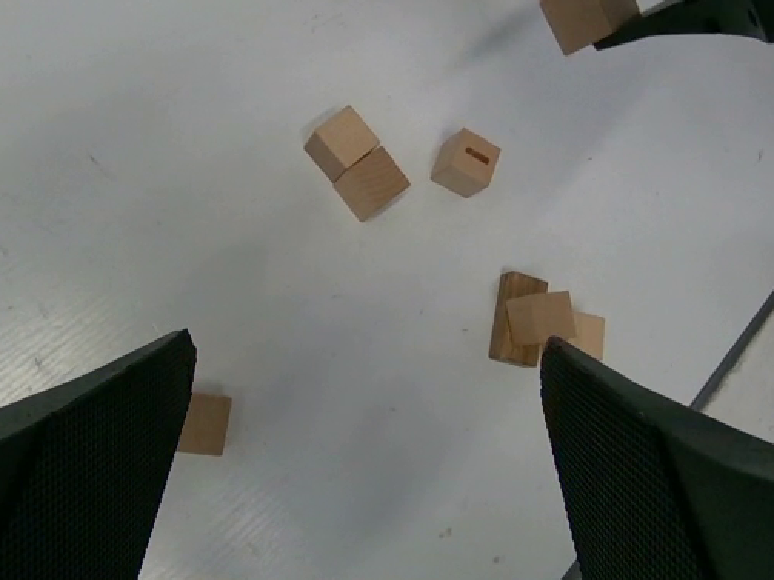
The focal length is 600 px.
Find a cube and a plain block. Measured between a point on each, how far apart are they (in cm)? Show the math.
Cube: at (343, 140), depth ≈ 35.4 cm
Plain block: at (467, 162), depth ≈ 38.5 cm
Difference in the image plane ≈ 7.7 cm
Depth difference = 38.5 − 35.4 = 3.1 cm
Straight-line distance = √(difference in the image plane² + depth difference²) = √(7.7² + 3.1²) = 8.3 cm
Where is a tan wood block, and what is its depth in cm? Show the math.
Pixel: (374, 182)
Edges: (346, 203), (395, 166)
Size in pixels = √((395 − 346)² + (203 − 166)²) = 61 px
Real size ≈ 3.8 cm
Depth = focal length × real size ÷ size in pixels = 600 × 3.8 ÷ 61 = 37.4 cm
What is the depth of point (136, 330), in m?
0.32
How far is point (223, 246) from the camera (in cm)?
34.9
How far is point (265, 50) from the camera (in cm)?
37.9
